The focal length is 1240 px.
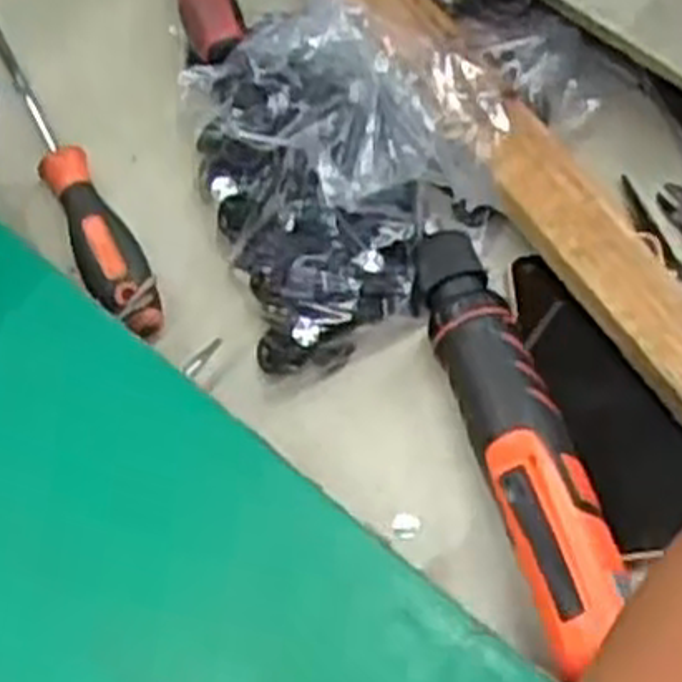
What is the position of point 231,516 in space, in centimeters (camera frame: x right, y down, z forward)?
(-4.3, 6.9, 48.5)

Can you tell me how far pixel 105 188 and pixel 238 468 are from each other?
8.36 inches

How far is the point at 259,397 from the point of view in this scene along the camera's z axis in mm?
600

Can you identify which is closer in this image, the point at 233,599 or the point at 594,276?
the point at 233,599

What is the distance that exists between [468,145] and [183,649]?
0.882ft

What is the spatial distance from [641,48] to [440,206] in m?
0.120

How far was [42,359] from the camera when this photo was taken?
0.500 metres

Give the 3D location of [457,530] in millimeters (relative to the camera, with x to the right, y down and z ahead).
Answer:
(53, 87, 567)

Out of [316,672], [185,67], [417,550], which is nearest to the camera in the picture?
[316,672]

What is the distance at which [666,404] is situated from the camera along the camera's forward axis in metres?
0.569

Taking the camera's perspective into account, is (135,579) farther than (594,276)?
No

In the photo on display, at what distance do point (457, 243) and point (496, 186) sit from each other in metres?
0.034

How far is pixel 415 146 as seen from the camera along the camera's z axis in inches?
22.92

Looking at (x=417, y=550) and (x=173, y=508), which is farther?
(x=417, y=550)

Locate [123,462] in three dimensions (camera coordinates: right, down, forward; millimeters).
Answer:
(-86, 48, 489)

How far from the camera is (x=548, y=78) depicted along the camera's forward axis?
0.633m

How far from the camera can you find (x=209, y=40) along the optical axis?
0.621 metres

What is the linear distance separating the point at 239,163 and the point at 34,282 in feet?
0.456

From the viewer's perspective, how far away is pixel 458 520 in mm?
568

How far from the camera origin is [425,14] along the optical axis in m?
0.630

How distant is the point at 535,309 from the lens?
609mm

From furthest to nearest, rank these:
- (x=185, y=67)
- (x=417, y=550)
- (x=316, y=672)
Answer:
1. (x=185, y=67)
2. (x=417, y=550)
3. (x=316, y=672)

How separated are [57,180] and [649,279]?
0.294 m
